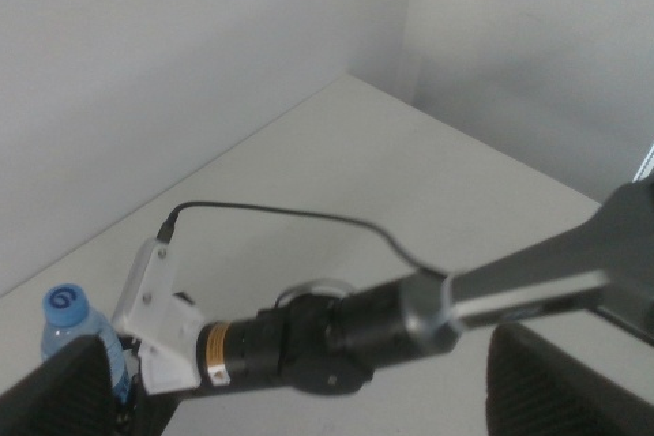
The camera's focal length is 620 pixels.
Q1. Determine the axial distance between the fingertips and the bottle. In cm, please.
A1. 32.5 cm

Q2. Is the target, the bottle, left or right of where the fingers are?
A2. Left

